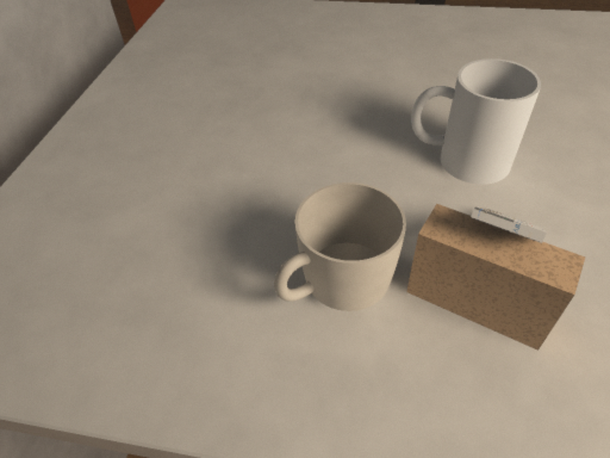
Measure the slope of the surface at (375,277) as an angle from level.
roughly 86°
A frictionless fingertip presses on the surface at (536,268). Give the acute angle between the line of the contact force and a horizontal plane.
roughly 90°
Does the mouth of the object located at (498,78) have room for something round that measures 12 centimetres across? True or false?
false
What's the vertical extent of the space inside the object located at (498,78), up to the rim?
roughly 10 centimetres
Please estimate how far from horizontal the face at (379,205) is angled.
roughly 88°
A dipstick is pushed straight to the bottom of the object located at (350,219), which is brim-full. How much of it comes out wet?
roughly 7 centimetres
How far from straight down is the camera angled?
roughly 42°
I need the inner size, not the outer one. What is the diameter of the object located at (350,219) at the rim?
roughly 8 centimetres
